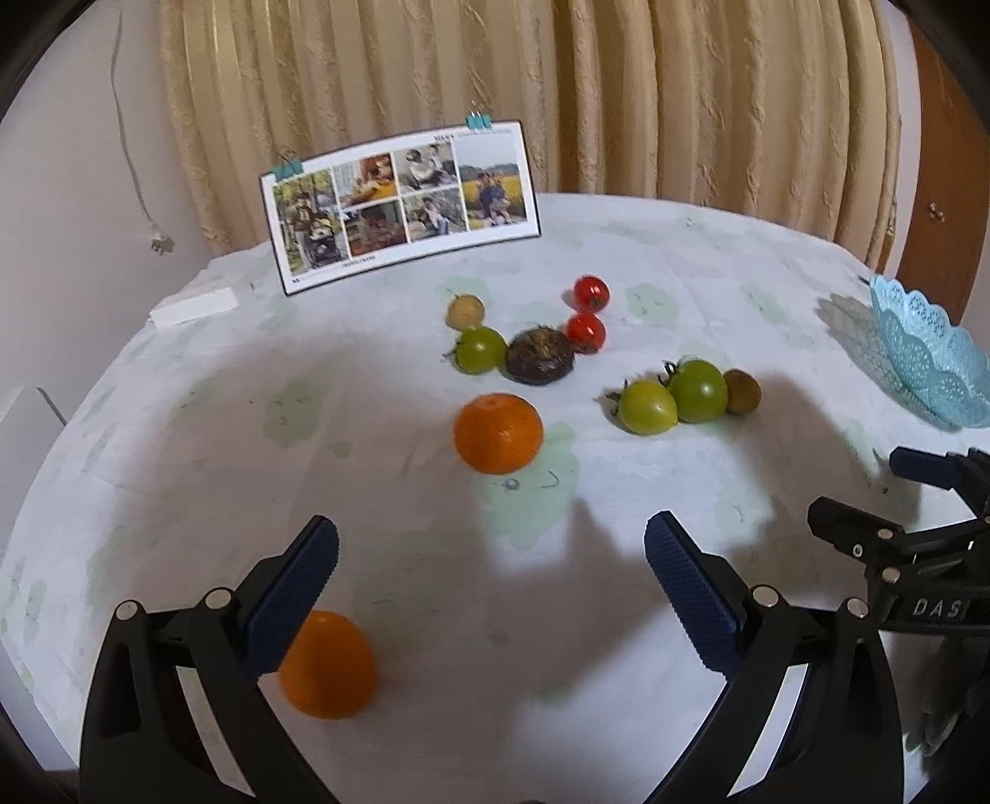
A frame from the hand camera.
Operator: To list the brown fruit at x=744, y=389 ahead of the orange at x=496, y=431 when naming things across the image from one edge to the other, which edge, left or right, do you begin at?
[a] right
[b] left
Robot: a
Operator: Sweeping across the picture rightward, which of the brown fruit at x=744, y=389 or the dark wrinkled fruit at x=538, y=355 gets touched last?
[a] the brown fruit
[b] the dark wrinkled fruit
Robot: a
